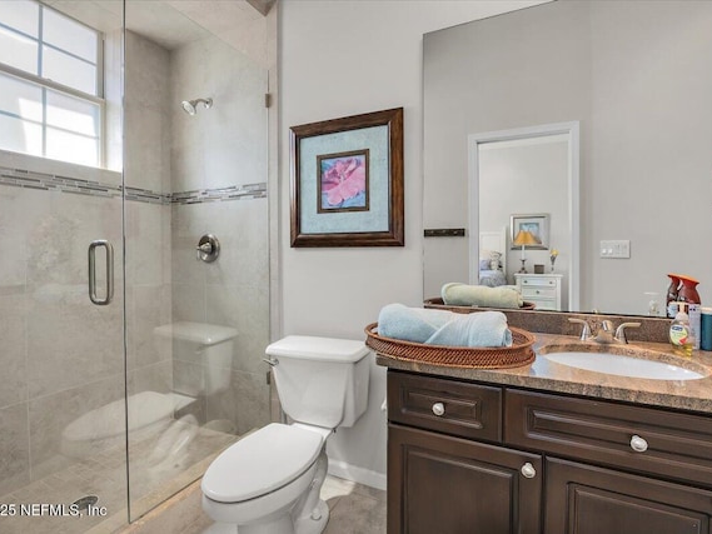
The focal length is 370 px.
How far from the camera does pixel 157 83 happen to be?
221 centimetres

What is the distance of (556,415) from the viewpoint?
0.93 metres

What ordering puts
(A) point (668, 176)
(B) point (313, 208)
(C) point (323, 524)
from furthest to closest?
(B) point (313, 208), (C) point (323, 524), (A) point (668, 176)

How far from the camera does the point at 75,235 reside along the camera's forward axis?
198cm

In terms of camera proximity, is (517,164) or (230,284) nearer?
(517,164)

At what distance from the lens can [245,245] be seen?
7.25 feet

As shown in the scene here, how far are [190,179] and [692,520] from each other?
99.5 inches

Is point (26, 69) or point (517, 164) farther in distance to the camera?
point (26, 69)

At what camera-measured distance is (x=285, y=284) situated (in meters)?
2.12

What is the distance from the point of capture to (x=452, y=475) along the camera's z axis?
1059 mm

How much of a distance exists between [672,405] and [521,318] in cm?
70

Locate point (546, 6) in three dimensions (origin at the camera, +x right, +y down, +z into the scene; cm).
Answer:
(77, -105, 146)

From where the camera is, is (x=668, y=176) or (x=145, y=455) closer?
(x=668, y=176)

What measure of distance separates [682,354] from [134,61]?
2.86 m

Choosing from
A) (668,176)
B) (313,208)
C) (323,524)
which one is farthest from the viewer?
(313,208)

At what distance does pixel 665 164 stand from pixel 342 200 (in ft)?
4.38

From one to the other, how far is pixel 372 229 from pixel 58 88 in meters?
1.85

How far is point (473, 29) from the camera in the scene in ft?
5.23

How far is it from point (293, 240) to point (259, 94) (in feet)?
2.86

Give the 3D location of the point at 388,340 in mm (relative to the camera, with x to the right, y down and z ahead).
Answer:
(104, 232, 1155)

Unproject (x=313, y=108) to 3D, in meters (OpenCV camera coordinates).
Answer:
(-0.23, -0.86, 2.00)

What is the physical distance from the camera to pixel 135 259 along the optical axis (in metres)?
2.17

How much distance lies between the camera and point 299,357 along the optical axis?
5.58 ft
